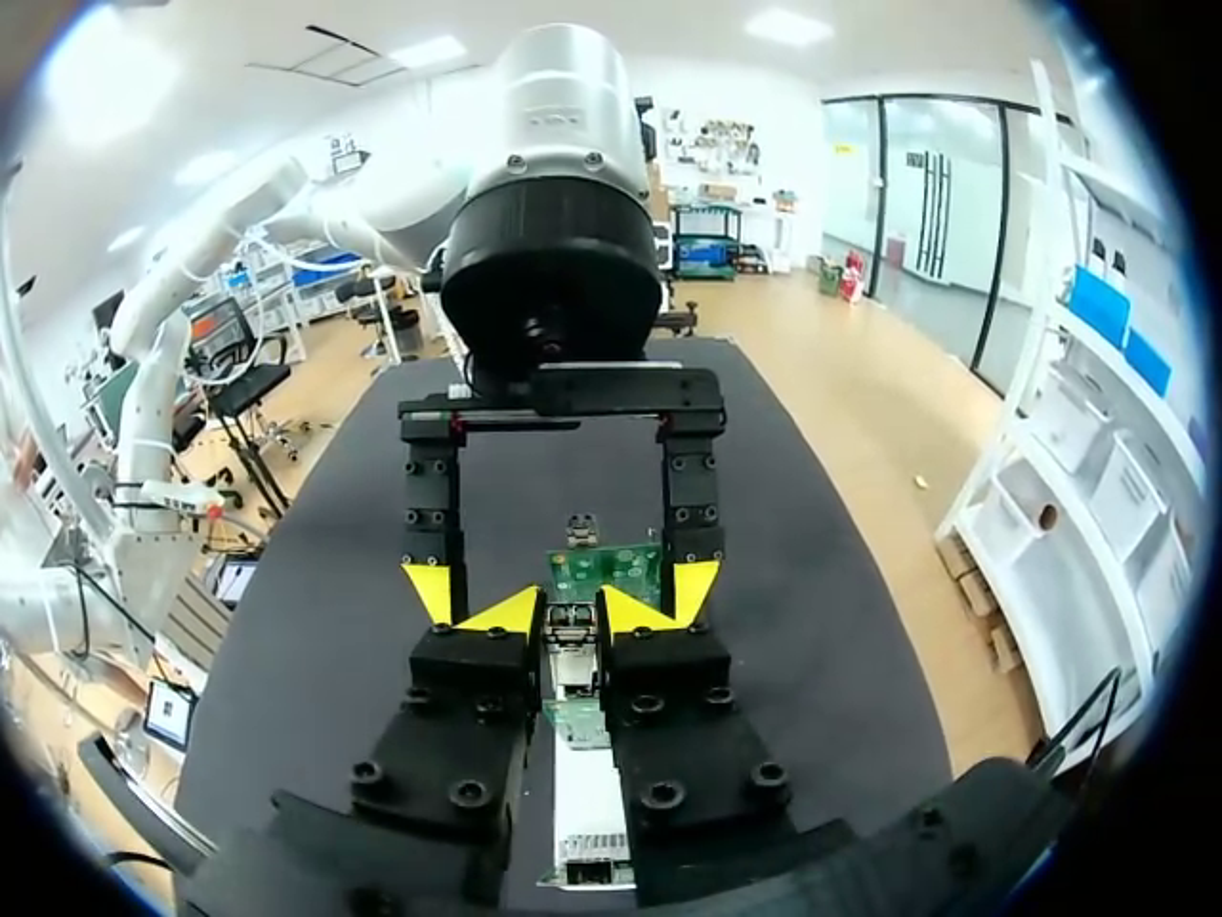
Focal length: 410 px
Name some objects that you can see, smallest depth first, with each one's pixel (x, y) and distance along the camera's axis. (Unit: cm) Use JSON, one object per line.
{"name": "black office chair", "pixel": [361, 293], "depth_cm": 202.9}
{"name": "cardboard box", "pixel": [707, 191], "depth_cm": 334.4}

